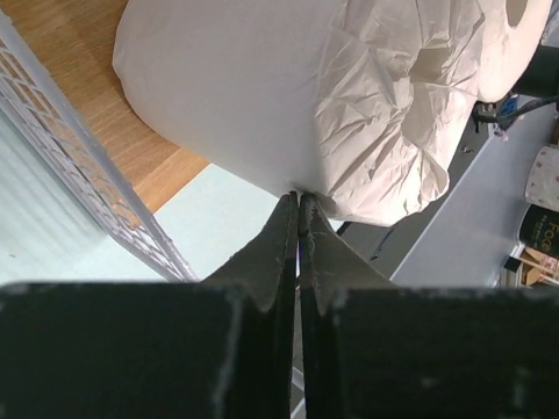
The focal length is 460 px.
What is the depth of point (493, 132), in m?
0.583
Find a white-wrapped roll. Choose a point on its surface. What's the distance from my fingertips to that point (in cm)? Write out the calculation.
Where the fingertips would meet: pixel (297, 203), depth ≈ 14.9 cm
White-wrapped roll: pixel (269, 53), depth ≈ 13.2 cm
Forward = object depth - fingertip depth = 13.2 - 14.9 = -1.7 cm
Right of the fingertips ≈ -0.8 cm
Down from the fingertips ≈ -4.6 cm
Total distance = √(forward² + right² + down²) = √((-1.7)² + (-0.8)² + (-4.6)²) = 5.0 cm
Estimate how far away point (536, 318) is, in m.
0.033
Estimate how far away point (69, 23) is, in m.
0.169
